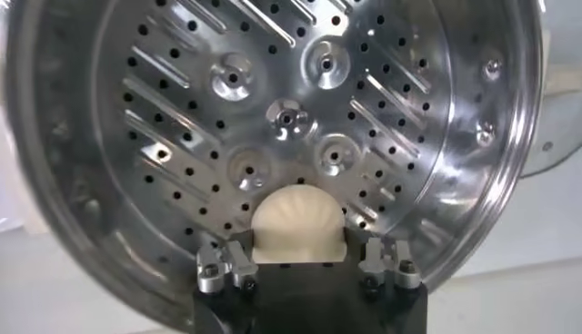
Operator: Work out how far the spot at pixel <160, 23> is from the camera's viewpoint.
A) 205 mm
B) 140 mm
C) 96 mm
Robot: A
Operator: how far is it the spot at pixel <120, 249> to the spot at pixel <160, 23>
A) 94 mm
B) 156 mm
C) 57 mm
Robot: B
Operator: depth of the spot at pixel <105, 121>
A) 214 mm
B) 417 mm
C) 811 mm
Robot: A
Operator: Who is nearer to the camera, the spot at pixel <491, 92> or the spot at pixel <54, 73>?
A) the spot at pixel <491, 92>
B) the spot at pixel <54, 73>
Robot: B
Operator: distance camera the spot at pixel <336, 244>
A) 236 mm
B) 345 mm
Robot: A
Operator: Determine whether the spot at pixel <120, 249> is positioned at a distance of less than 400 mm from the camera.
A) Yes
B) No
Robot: A
